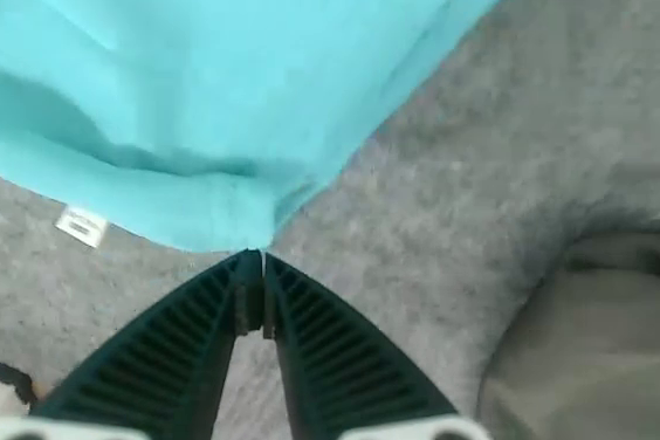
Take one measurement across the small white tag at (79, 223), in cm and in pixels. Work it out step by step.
Physical span ≈ 1.7 cm
Endpoints: (60, 214), (103, 236)
Span in the image = √((103 − 60)² + (236 − 214)²) = 48 px
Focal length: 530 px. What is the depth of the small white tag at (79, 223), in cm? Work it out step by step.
Distance from the camera = focal length × physical span / span in the image = 530 × 1.7 / 48 = 18.8 cm
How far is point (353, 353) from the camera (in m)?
0.096
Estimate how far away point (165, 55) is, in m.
0.148
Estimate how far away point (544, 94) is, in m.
0.138
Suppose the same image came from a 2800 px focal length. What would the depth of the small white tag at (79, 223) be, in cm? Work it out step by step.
Distance from the camera = focal length × physical span / span in the image = 2800 × 1.7 / 48 = 99.2 cm
